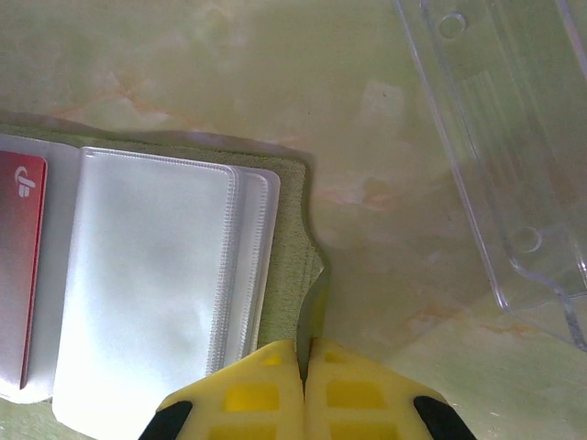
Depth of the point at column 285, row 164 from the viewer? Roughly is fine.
The depth is 114 millimeters.
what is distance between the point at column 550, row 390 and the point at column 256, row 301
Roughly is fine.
roughly 86 millimeters
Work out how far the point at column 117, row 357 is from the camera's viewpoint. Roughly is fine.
116 millimeters.
